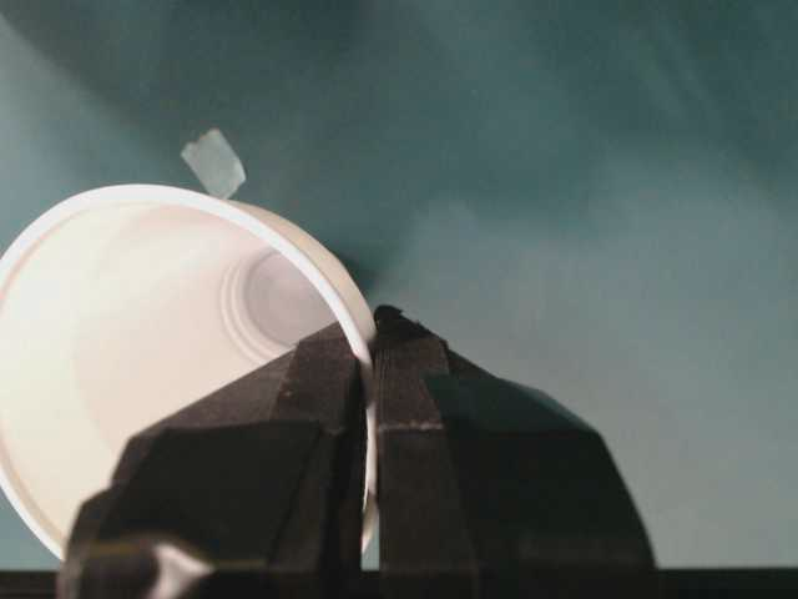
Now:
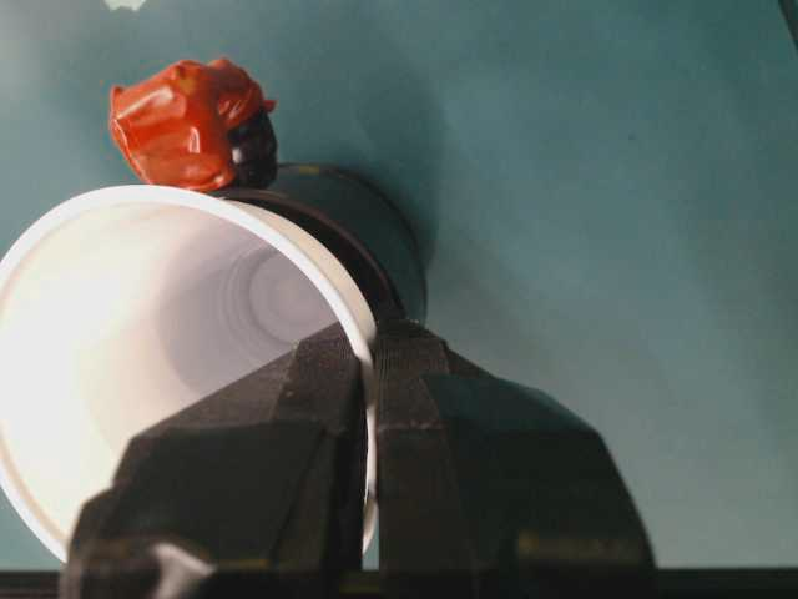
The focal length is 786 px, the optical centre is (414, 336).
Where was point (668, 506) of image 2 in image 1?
[514, 100]
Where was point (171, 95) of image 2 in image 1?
out of view
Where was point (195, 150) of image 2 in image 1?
out of view
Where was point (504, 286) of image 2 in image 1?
out of view
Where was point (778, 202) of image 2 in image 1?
out of view
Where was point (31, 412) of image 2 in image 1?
out of view
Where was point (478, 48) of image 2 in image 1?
out of view
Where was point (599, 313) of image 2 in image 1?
out of view
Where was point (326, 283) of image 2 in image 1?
moved
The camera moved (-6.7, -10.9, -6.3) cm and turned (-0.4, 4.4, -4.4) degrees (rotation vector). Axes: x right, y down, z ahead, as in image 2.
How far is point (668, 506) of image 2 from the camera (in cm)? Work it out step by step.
In image 1: (514, 100)
Lens distortion: small
Corrected for the turn = (514, 100) rotated by (0.4, -4.4, 4.4) degrees = (471, 102)
Parallax in y = 102 - 506 = -404 px
Pixels from centre = 102 - 336 = -234 px
Depth = (focal length × move down - pixels from centre × move ahead) / parallax = (786 × (-10.9) - (-234) × (-6.3)) / (-404) = (-8567.4 - 1474.2) / (-404) = -10041.6 / (-404) = 24.9 cm
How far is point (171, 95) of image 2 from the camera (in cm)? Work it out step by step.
In image 1: out of view, so can't triangulate
Depth ≈ 15.1 cm
